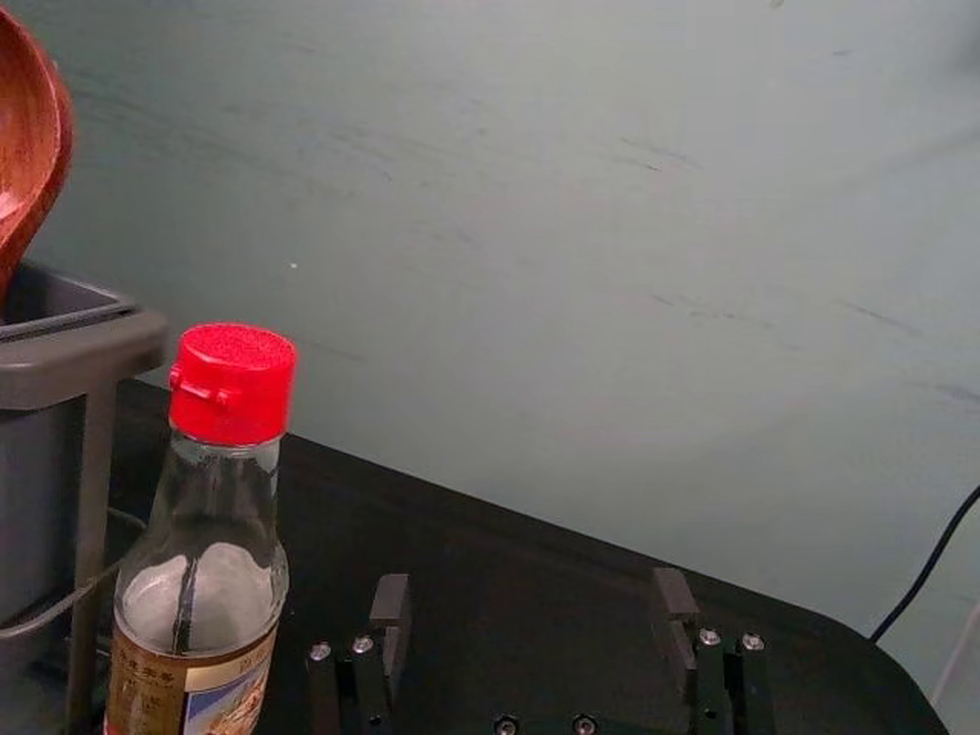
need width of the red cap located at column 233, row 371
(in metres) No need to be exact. 0.03
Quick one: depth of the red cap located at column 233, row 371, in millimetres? 148
